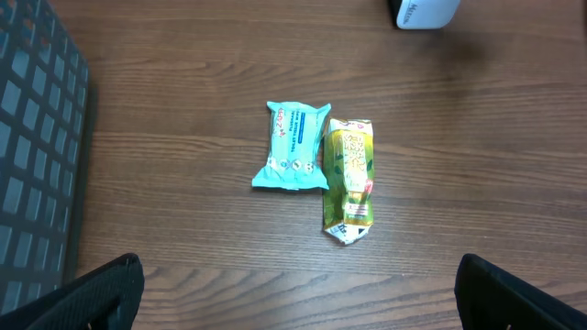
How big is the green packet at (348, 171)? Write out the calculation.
Real size ≈ 14.0 cm
Endpoints: (348, 120), (348, 243)
Apparent size = 243 − 120 = 123 px
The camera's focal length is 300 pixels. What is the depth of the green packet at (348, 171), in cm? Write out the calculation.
Distance from the camera = focal length × real size ÷ apparent size = 300 × 14.0 ÷ 123 = 34.1 cm
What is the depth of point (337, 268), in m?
0.326
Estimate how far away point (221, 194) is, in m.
0.355
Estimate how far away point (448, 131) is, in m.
0.402
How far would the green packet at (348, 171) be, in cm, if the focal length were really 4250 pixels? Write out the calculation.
Distance from the camera = focal length × real size ÷ apparent size = 4250 × 14.0 ÷ 123 = 483.7 cm
